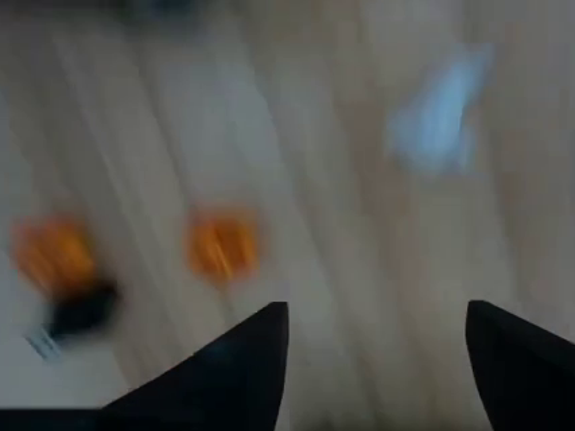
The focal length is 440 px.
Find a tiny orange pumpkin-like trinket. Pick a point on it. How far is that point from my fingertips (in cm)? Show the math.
Where the fingertips would meet: at (379, 318), depth ≈ 10.9 cm
Tiny orange pumpkin-like trinket: at (222, 229), depth ≈ 14.0 cm
Forward = object depth - fingertip depth = 14.0 - 10.9 = 3.1 cm
Right of the fingertips ≈ -4.7 cm
Down from the fingertips ≈ -2.3 cm
Total distance = √(forward² + right² + down²) = √(3.1² + (-4.7)² + (-2.3)²) = 6.1 cm
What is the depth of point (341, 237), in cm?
13.9
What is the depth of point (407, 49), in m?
0.121
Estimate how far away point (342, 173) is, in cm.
13.3
